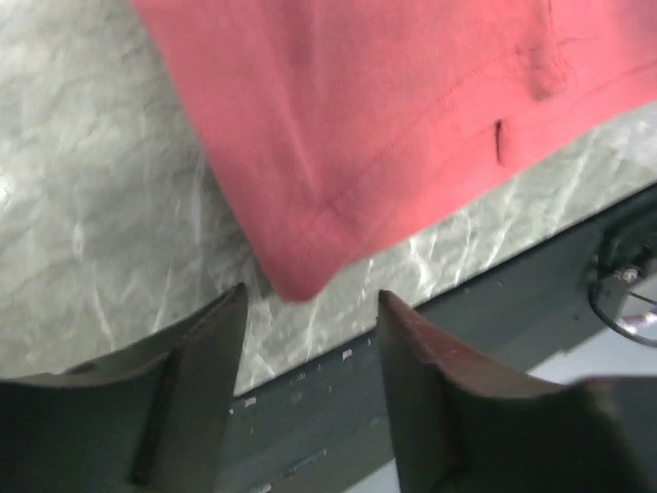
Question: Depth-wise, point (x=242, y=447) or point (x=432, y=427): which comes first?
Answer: Point (x=432, y=427).

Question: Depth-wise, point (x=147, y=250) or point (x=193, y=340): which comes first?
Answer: Point (x=193, y=340).

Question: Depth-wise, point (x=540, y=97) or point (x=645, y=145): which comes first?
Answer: Point (x=540, y=97).

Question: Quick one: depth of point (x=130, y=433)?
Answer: About 6 cm.

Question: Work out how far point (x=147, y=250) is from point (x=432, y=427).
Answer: About 11 cm.

